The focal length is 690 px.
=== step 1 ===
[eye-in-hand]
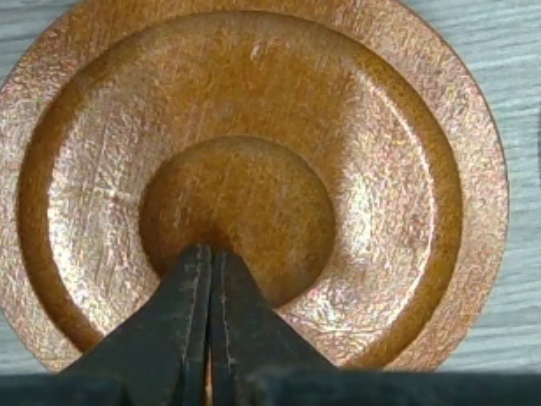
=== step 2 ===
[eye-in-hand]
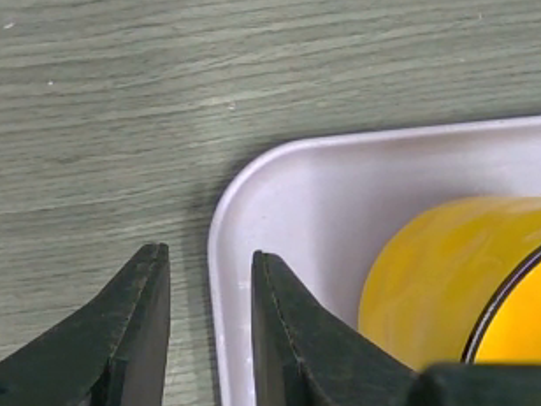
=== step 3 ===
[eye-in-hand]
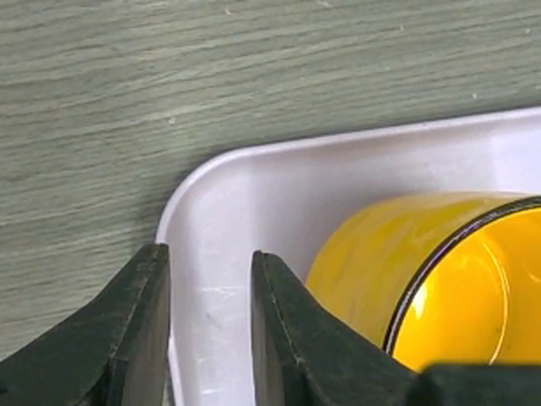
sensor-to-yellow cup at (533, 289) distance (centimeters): 23.6
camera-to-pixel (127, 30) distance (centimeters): 22.9
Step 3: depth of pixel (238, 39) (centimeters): 23.8
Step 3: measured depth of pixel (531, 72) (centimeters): 26.4
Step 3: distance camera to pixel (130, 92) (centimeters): 23.0
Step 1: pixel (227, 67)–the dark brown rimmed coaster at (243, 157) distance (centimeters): 1.9
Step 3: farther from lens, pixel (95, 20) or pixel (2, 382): pixel (95, 20)
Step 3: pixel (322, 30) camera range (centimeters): 24.5
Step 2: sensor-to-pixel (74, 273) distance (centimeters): 21.7
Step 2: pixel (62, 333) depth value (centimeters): 9.3
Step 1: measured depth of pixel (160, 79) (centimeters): 13.3
